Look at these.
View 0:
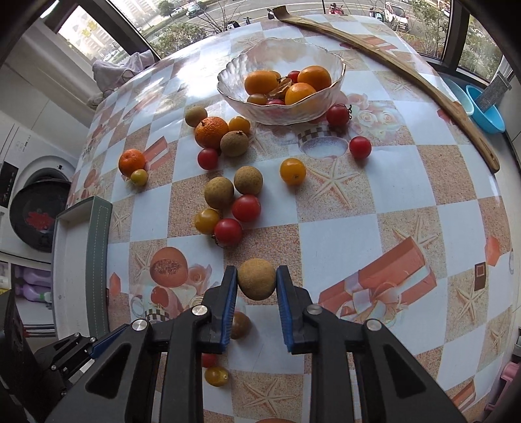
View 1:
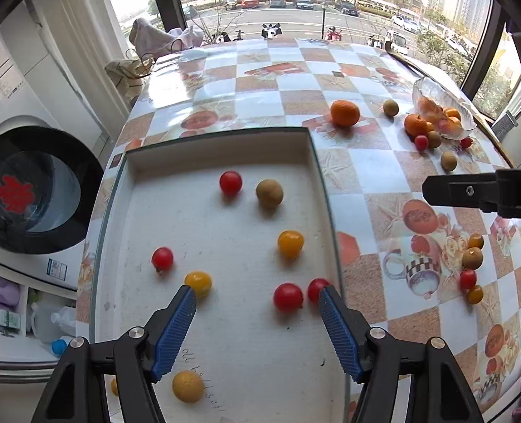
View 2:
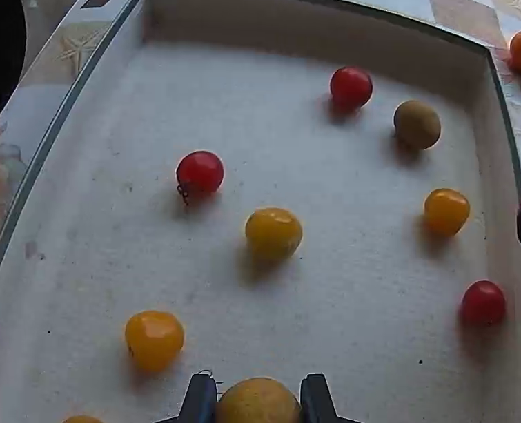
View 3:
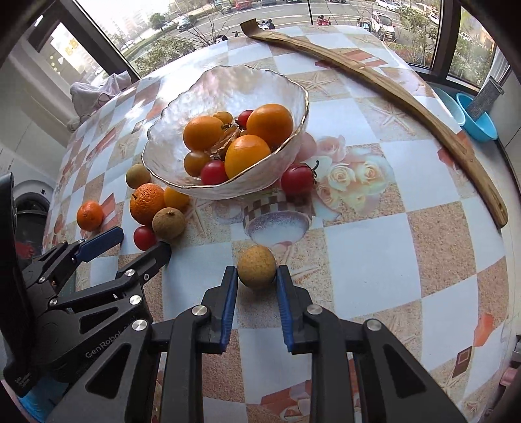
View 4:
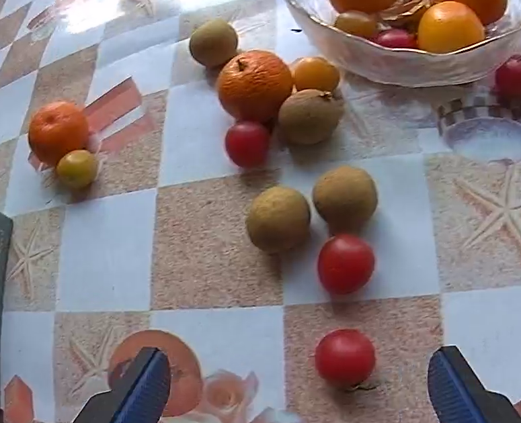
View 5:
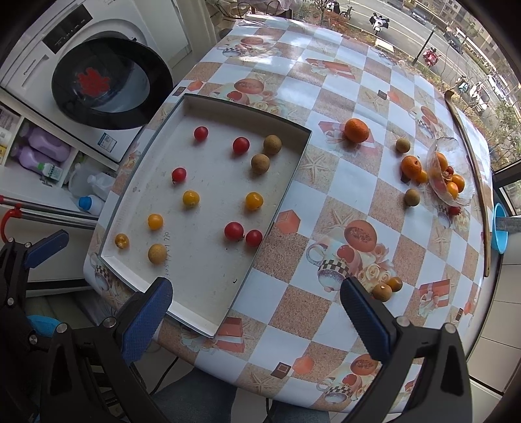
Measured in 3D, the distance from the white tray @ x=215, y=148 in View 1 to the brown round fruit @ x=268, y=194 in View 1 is 9cm.
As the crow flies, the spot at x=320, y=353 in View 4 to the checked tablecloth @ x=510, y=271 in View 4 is 9cm.
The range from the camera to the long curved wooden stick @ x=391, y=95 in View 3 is 13cm.
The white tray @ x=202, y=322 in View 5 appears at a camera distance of 23cm.
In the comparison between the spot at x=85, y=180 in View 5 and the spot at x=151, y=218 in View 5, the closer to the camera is the spot at x=151, y=218 in View 5.
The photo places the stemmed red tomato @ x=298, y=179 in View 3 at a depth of 13cm.
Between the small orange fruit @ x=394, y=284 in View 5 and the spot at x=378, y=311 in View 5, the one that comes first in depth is the spot at x=378, y=311 in View 5.
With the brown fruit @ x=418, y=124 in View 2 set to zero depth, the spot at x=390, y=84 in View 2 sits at 4cm.
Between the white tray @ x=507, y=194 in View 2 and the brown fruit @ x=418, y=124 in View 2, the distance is 5cm.
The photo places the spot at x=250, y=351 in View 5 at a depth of 23cm.
